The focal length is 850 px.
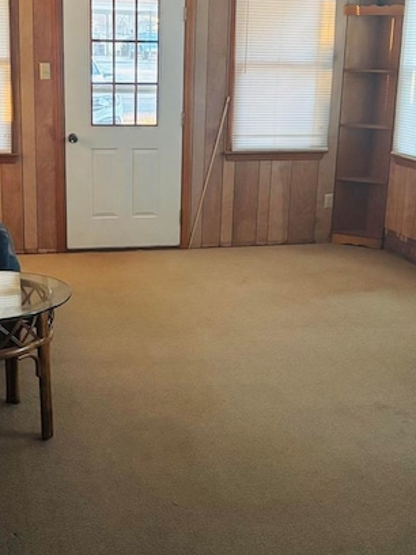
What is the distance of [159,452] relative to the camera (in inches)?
126

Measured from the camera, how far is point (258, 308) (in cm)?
500

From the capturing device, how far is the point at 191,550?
8.44 feet

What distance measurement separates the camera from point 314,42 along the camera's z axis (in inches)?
250

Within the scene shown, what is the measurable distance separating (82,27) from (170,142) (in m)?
1.01

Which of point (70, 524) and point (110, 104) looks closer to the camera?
point (70, 524)

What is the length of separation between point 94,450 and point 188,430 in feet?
1.32

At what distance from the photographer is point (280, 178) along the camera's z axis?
6514 mm

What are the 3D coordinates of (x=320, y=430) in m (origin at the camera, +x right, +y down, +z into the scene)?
(0.45, 0.61, 3.40)

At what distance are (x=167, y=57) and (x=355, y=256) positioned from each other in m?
2.00

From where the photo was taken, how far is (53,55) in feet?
19.1

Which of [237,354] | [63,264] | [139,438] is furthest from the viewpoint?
[63,264]

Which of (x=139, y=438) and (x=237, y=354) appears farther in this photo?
(x=237, y=354)

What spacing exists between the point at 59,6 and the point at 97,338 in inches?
103

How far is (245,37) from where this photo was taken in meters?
6.17

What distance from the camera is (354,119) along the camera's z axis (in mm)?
6597

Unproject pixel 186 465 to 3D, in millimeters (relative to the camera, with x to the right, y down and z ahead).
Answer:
(-78, 689, 3094)

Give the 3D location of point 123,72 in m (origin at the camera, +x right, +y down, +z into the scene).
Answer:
(-0.60, -1.45, 5.98)

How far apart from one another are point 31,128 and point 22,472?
11.3 feet

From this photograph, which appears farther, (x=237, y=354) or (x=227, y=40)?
(x=227, y=40)

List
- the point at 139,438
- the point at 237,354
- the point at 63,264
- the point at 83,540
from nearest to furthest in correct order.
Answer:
1. the point at 83,540
2. the point at 139,438
3. the point at 237,354
4. the point at 63,264

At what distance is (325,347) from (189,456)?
4.60 feet

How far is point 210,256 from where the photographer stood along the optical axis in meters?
6.20
